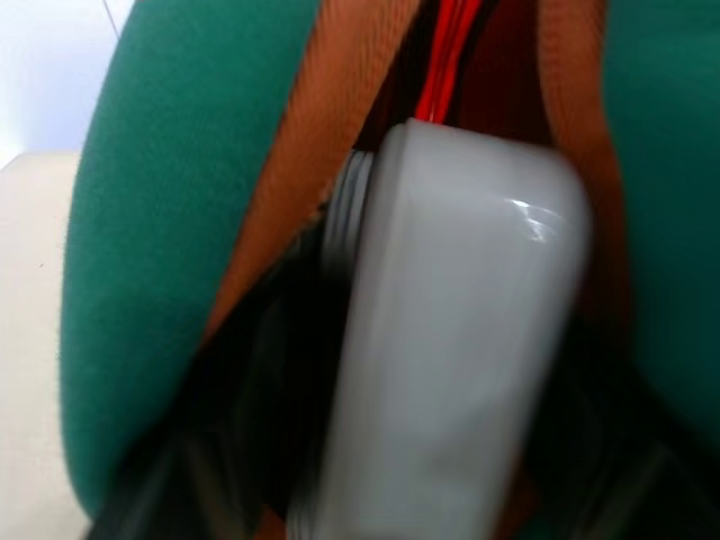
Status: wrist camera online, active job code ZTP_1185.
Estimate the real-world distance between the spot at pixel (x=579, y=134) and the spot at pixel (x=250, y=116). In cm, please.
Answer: 4.6
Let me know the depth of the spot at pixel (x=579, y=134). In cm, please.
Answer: 6.4
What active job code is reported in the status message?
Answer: The reported active job code is ZTP_1185.
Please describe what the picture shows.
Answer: The picture shows a blurry close view of a glossy, pale grey-white object with rounded corners between green fabric sides with orange-brown edging, with something bright red behind it and a cream-coloured surface at the left.
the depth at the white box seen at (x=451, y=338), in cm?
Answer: 5.8
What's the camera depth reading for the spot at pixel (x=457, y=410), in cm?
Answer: 6.0
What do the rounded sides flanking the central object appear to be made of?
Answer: They appear to be made of a soft fabric.
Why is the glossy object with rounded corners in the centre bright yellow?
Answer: The glossy object in the centre is not bright yellow; it is white or pale grey.
